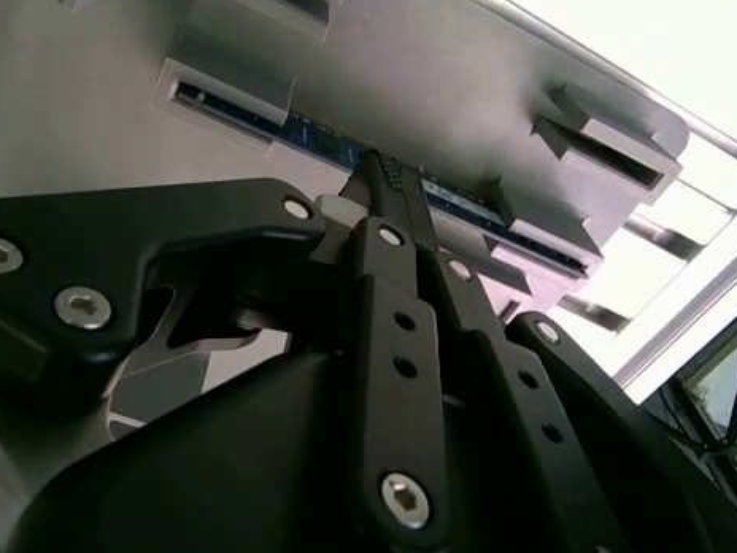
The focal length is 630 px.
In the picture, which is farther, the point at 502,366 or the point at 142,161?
the point at 142,161

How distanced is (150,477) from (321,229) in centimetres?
6.4

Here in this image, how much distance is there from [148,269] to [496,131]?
0.141 m

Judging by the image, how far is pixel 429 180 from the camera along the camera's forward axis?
0.202 metres

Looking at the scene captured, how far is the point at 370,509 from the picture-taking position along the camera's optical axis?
65 mm

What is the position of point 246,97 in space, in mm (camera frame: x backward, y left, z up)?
(-164, 33, 48)

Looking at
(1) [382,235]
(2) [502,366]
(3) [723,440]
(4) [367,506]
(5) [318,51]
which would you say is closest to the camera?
(4) [367,506]

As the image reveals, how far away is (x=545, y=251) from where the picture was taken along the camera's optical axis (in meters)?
0.199

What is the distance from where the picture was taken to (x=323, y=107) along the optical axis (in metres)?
0.192

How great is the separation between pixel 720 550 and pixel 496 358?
0.037 metres

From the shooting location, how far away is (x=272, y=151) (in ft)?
0.654

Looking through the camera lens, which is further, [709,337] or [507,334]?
[709,337]

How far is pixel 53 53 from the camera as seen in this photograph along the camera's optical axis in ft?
0.581

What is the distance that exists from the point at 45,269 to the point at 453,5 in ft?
0.467

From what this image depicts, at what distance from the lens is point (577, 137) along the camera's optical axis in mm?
191

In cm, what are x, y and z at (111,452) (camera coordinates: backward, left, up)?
(-6.5, 2.7, -1.8)

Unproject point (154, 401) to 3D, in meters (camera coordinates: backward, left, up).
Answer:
(-0.247, 0.084, -0.049)

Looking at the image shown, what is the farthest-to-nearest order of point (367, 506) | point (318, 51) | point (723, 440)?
point (723, 440) → point (318, 51) → point (367, 506)

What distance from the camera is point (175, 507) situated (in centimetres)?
6.2

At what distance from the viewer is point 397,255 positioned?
0.119m

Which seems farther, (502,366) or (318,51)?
(318,51)

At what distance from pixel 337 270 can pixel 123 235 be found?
41mm
